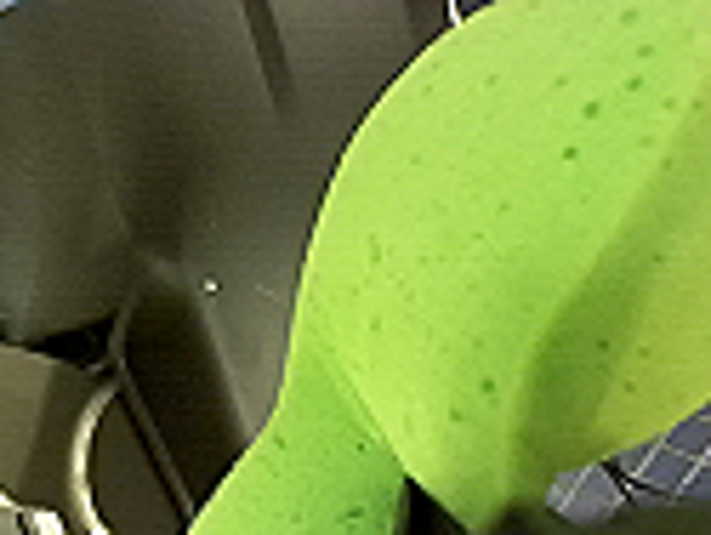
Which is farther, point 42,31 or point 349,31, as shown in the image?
point 42,31

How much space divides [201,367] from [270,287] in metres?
0.070

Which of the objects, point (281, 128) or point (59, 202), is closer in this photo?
point (281, 128)

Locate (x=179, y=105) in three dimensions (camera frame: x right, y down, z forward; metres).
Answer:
(-0.102, -0.094, 0.289)

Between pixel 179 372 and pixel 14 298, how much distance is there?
0.196m

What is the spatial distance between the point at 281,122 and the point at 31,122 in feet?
0.742

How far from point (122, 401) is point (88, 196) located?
0.158 meters

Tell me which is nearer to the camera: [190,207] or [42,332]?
[190,207]

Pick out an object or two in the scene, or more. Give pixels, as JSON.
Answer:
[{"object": "bright green sponge", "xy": [554, 258]}]

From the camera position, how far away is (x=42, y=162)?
37.3 centimetres

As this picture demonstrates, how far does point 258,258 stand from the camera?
0.971ft

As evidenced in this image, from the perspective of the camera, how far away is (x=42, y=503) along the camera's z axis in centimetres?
25.2

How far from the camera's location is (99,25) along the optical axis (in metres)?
0.293

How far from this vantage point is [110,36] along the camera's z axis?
29.2 cm

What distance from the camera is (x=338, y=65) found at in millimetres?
258

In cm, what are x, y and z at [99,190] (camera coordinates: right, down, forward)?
(-18.3, -5.5, 35.8)

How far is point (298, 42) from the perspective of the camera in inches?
10.26

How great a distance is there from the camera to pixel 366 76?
0.255m
